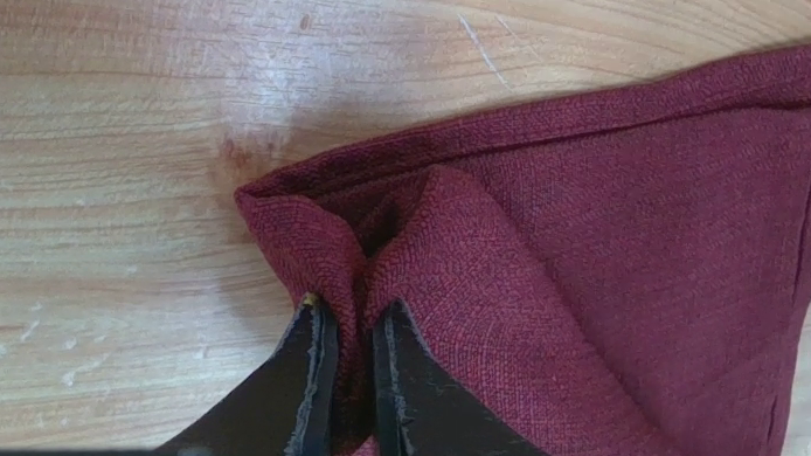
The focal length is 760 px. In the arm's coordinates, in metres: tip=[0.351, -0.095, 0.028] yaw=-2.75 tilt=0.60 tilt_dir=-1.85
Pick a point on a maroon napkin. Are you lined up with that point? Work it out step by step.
Maroon napkin: pixel (621, 254)
Where the gripper would land, going straight down: (320, 270)
Error right in the picture ≈ 0.082 m
Error up in the picture ≈ -0.010 m, ignoring height (the point only appears above the landing spot because of the viewpoint)
Picture right, in the arm's axes = (cos(yaw), sin(yaw)) = (cos(-2.75), sin(-2.75)) = (-0.924, -0.382)
Picture up, in the arm's axes = (-sin(yaw), cos(yaw)) = (0.382, -0.924)
Move = error right · picture right + error up · picture up = 0.082 · (-0.924, -0.382) + (-0.010) · (0.382, -0.924) = (-0.080, -0.022) m
Goal = tip + move = (0.351, -0.095) + (-0.080, -0.022) = (0.271, -0.117) m
Length of the move = √((-0.080)² + (-0.022)²) = 0.083 m
Lined up (within 0.02 m)? 0.083 ≥ 0.02, so no
